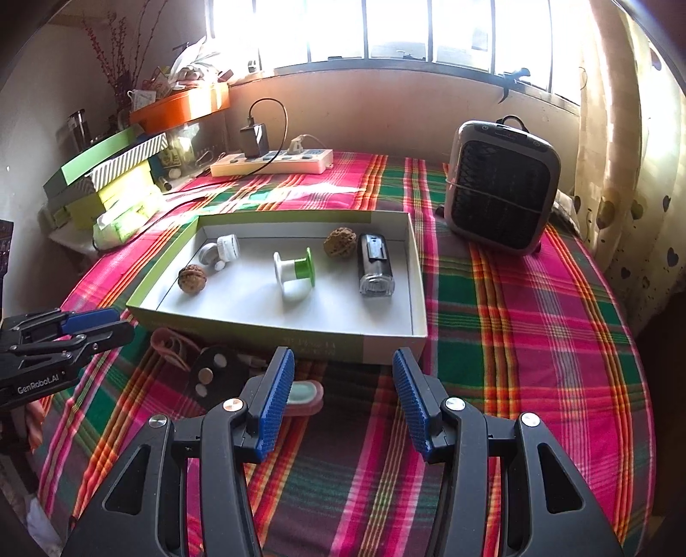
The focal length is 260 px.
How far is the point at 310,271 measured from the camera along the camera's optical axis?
0.214 meters

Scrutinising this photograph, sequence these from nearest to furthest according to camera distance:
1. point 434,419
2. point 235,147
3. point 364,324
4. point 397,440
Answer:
point 434,419
point 397,440
point 364,324
point 235,147

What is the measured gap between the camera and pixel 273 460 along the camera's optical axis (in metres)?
0.128

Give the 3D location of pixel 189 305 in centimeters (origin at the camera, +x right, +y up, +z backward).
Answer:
(-14.0, -1.7, -21.6)

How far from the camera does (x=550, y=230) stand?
293 mm

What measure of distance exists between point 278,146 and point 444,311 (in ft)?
1.966

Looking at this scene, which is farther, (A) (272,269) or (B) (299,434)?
(A) (272,269)

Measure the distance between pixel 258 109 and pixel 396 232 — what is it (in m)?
0.557

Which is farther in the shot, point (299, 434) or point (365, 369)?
point (365, 369)

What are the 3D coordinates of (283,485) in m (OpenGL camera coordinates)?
(-0.033, -0.113, -0.117)

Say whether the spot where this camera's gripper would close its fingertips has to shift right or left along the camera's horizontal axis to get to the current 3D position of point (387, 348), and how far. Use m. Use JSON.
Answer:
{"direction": "right", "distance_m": 0.027}

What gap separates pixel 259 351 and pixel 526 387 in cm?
19.6

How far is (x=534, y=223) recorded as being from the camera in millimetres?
201

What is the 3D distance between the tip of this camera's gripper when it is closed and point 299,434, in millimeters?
60

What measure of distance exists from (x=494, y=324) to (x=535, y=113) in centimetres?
51.6

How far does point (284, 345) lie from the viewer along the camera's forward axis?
6.55 inches

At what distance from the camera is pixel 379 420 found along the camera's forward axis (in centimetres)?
14.5

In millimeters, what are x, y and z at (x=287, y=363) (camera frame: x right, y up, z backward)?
(-23, -33, -108)

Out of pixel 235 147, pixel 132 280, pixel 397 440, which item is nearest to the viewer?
pixel 397 440

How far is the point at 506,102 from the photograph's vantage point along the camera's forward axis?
36.2 cm

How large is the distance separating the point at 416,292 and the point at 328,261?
0.309ft

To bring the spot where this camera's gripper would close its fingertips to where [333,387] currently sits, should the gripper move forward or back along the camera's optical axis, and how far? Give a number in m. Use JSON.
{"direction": "forward", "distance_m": 0.034}

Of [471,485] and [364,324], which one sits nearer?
[471,485]

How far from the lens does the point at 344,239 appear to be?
233 mm

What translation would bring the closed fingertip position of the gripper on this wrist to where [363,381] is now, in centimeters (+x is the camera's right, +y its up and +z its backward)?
(1.4, -2.5, -3.5)

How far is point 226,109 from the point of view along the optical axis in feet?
1.805

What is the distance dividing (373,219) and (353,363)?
14.4 cm
